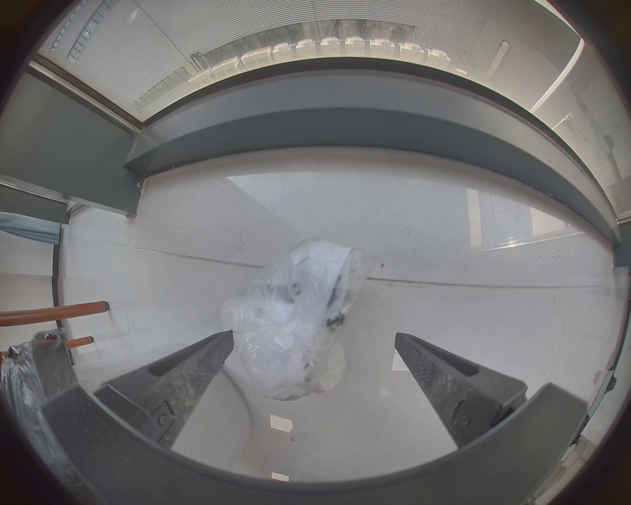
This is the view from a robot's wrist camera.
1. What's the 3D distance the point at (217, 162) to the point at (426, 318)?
30.9 centimetres.
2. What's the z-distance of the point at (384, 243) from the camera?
15.4 centimetres.
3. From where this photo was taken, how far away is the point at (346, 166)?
17.0 centimetres.
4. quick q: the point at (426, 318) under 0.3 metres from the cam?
Yes.
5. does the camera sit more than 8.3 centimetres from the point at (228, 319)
Yes.
